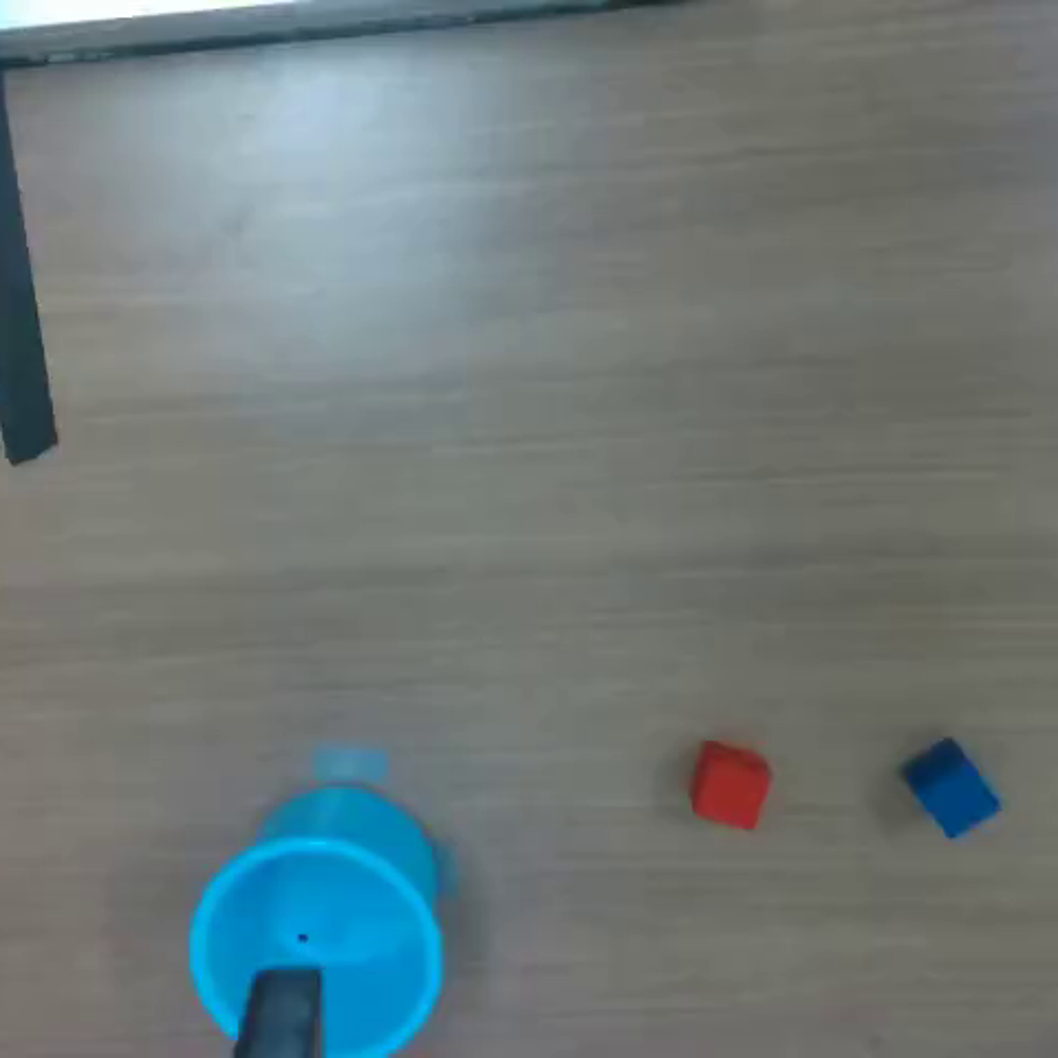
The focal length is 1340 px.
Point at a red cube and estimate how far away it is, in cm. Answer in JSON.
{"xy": [732, 785], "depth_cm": 54.9}
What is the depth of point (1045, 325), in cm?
52.5
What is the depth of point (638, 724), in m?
0.574
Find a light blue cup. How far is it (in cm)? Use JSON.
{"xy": [320, 944], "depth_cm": 59.9}
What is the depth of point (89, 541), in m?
0.577
